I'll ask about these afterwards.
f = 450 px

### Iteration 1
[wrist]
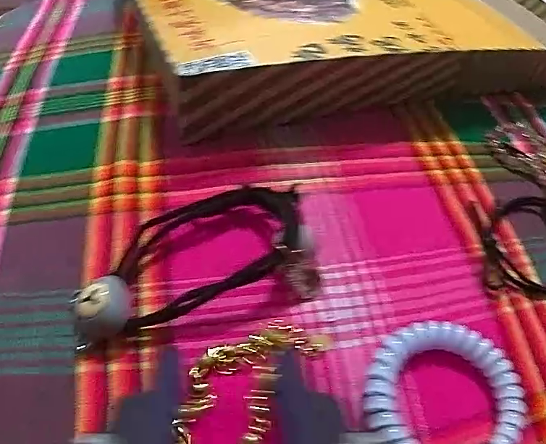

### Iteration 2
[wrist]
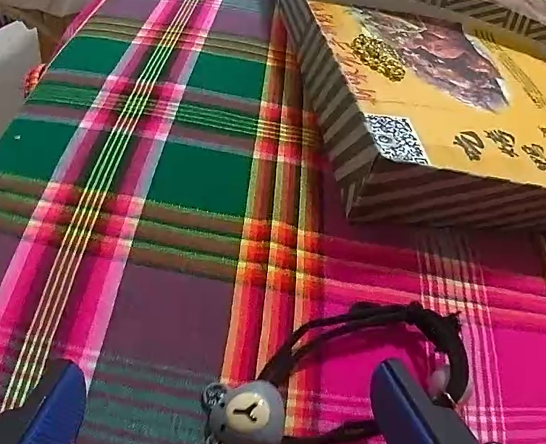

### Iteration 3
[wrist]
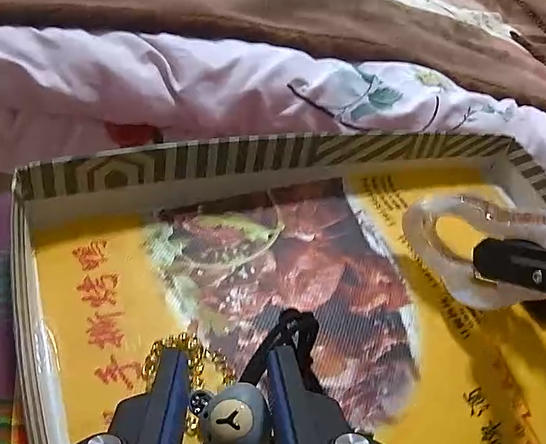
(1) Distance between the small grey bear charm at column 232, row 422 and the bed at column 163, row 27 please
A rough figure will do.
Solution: 47 centimetres
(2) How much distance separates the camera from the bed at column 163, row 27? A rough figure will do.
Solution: 46 centimetres
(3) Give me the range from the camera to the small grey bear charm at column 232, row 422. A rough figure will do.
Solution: 10 centimetres
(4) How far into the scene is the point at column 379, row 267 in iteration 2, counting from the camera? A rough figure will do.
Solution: 16 centimetres
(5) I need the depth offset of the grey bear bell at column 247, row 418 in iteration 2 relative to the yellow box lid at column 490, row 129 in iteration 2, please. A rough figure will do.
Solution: -13 centimetres
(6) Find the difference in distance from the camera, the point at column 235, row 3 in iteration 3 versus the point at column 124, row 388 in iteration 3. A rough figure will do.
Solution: 40 centimetres
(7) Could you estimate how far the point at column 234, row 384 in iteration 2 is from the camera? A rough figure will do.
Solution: 12 centimetres
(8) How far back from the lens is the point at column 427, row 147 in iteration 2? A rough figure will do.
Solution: 21 centimetres
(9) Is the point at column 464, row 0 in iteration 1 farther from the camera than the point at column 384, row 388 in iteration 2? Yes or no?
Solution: yes
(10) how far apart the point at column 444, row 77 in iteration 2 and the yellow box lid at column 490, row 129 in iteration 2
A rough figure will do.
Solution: 5 centimetres
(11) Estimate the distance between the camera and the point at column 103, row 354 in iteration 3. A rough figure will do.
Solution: 15 centimetres
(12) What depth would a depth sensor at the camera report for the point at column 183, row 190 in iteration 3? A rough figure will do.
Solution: 21 centimetres
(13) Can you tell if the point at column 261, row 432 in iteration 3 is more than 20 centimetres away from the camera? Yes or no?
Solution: no
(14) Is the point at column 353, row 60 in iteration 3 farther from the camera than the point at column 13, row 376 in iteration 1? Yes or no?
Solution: yes
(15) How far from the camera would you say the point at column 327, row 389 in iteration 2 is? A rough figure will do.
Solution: 13 centimetres
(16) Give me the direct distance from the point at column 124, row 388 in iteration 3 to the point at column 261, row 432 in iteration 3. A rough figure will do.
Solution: 7 centimetres
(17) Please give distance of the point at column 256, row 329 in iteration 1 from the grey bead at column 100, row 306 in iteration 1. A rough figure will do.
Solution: 5 centimetres
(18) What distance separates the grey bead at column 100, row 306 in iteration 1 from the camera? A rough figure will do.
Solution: 12 centimetres
